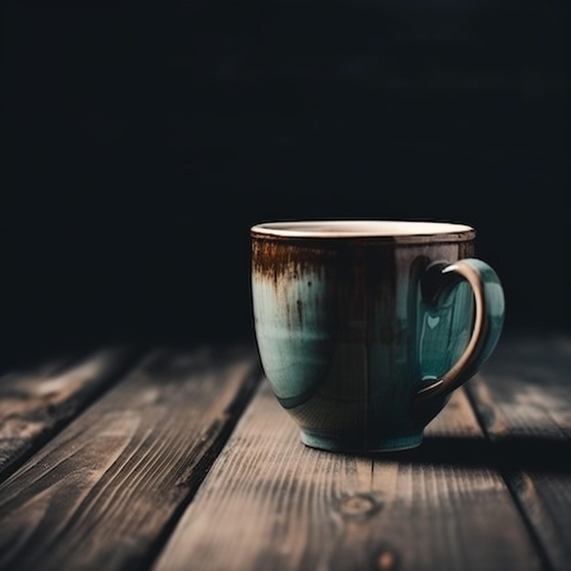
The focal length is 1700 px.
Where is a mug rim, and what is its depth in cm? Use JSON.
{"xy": [365, 230], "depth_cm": 74.3}
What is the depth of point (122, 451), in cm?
71.0
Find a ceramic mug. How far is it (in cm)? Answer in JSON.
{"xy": [370, 324], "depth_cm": 66.2}
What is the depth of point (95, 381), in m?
0.850
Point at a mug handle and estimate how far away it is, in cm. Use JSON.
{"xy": [482, 318], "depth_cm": 65.4}
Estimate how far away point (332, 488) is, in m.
0.647
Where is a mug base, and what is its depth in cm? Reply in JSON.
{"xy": [357, 446], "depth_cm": 68.7}
